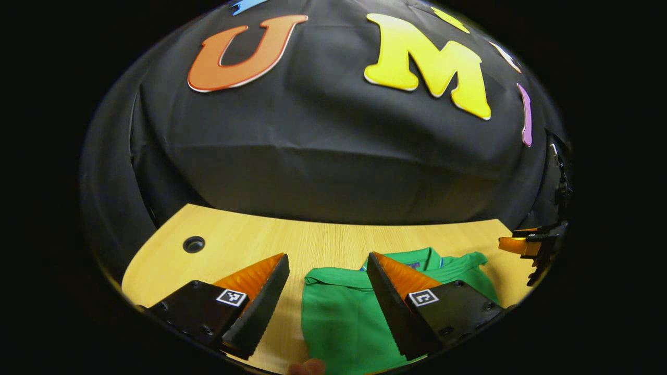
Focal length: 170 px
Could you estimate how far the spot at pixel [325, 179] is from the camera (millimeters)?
331 mm
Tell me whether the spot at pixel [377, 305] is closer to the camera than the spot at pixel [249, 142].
yes
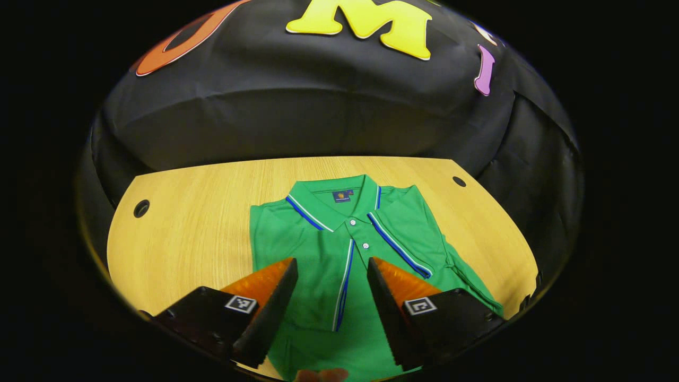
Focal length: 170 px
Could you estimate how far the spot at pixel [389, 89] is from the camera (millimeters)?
300 mm
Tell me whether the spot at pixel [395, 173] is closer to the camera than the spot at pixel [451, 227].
no
